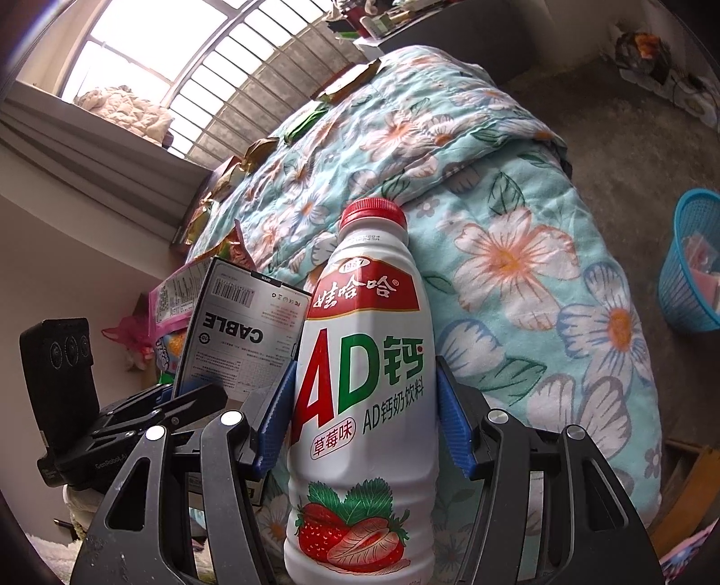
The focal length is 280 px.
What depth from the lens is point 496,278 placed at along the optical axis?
0.125 meters

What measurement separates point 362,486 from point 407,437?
23 millimetres

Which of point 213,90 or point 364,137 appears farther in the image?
point 213,90

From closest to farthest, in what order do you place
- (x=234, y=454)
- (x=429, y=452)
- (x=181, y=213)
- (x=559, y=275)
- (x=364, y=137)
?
(x=234, y=454) → (x=429, y=452) → (x=559, y=275) → (x=364, y=137) → (x=181, y=213)

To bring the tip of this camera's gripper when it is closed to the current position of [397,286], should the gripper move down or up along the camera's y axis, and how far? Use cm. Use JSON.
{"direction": "up", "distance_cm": 4.0}

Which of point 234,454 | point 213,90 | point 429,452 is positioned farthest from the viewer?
point 213,90

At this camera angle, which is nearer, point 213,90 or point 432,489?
point 432,489

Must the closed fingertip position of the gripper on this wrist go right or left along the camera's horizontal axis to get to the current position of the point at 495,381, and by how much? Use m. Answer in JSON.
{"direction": "right", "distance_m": 0.055}

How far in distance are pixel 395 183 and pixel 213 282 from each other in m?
0.133

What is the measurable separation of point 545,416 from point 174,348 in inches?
13.21

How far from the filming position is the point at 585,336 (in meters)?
0.092

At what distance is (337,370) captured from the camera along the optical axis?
0.090 meters

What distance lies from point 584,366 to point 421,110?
0.216 meters

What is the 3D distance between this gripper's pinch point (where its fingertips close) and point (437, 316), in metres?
0.044

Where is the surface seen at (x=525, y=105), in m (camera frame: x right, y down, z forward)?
(0.548, -0.665, 0.677)

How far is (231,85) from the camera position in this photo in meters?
1.451

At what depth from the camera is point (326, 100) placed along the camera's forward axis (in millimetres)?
326

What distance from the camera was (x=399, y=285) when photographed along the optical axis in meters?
0.109

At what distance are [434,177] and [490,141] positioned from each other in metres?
0.045

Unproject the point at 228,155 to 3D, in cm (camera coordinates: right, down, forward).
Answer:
(-122.1, -122.9, 196.9)

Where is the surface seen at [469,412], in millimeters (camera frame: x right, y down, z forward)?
(33, 38, 80)

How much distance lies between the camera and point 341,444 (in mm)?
78

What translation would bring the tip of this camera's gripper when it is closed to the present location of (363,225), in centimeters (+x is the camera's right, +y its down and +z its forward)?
(-0.3, -7.2, 0.9)

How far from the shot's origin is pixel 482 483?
3.58 inches

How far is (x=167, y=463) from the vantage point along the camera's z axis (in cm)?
5.1

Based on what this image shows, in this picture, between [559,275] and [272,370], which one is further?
[272,370]

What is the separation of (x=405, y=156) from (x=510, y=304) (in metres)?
0.125
